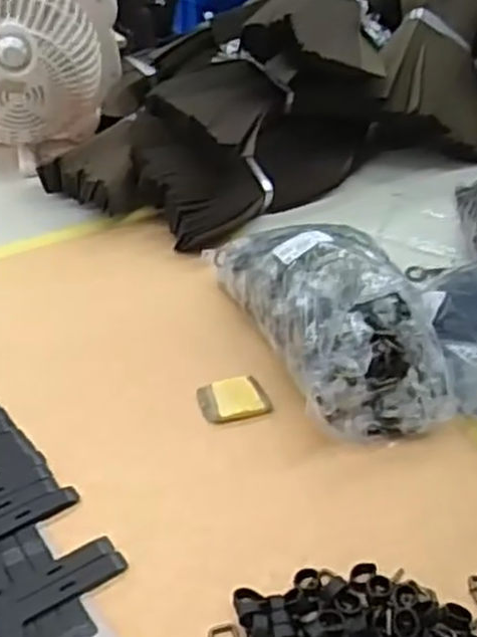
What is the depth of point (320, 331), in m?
0.636
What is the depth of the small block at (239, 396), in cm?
65.8
